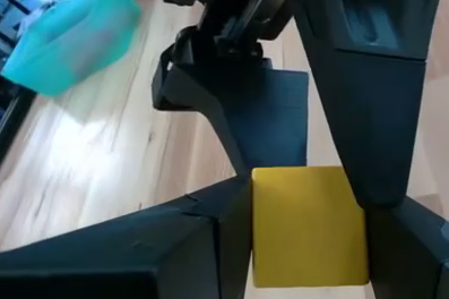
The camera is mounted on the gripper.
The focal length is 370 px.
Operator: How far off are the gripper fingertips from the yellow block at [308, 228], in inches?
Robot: Roughly 0.6 inches
